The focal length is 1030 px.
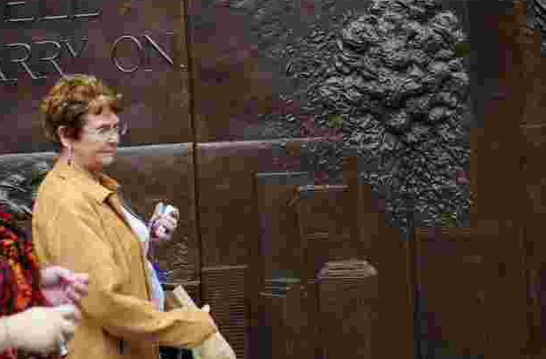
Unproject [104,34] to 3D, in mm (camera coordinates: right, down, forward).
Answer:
(-923, -797, 5630)

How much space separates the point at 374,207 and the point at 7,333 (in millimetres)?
3453

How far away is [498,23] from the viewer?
5.45 meters

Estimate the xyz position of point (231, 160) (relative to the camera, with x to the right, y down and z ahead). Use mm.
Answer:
(-222, -103, 5583)

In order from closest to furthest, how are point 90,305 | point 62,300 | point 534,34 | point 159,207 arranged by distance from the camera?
point 62,300 → point 90,305 → point 159,207 → point 534,34

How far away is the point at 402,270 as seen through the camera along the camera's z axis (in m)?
5.53

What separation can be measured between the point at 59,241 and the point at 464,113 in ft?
8.85

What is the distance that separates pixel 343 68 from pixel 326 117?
0.27m

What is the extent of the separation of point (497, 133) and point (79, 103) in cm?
256

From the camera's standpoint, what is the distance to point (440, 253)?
5519 mm

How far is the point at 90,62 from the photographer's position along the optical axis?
5.64 meters

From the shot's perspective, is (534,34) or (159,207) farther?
(534,34)

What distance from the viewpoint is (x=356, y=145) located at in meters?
5.51

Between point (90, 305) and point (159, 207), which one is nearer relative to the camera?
point (90, 305)

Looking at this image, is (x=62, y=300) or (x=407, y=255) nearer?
(x=62, y=300)

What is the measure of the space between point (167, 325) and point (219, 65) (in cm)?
234

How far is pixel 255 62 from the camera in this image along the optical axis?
555 cm

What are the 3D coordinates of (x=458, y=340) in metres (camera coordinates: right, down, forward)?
(0.98, 0.85, 5.52)

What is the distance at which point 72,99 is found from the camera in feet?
12.3

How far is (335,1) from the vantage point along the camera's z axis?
551 centimetres

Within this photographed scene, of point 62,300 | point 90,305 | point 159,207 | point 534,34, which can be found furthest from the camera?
point 534,34

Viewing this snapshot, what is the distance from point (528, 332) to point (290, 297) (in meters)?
1.27

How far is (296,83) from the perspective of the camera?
5542mm
